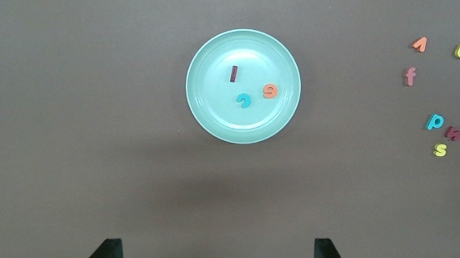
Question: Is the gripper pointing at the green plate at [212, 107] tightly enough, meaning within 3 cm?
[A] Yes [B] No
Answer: B

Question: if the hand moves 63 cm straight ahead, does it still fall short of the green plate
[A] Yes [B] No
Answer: B

